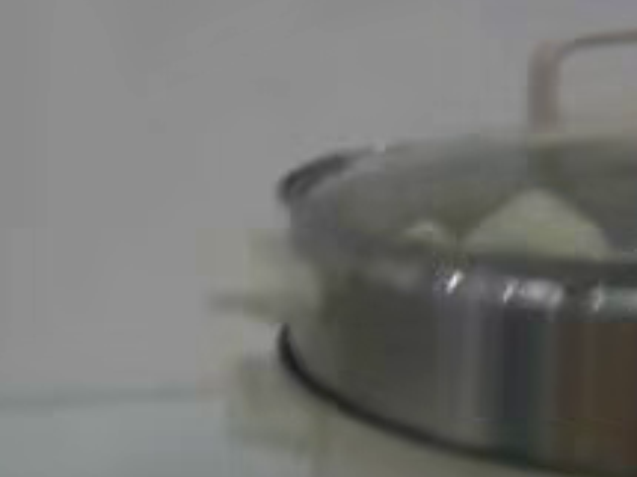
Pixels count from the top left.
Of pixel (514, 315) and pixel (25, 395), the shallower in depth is pixel (514, 315).
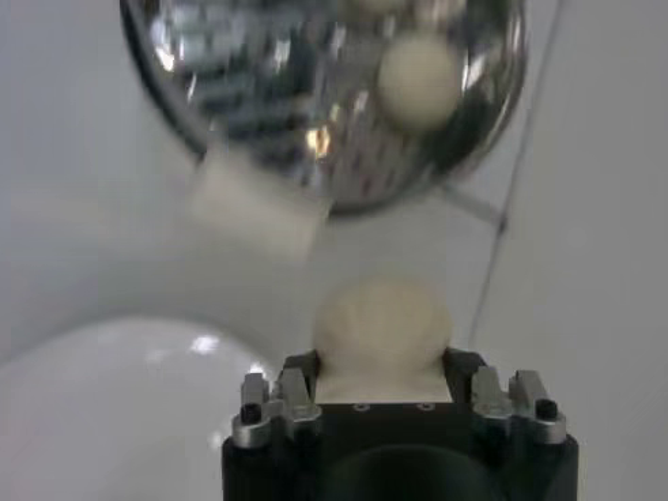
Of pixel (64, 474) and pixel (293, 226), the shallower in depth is pixel (293, 226).
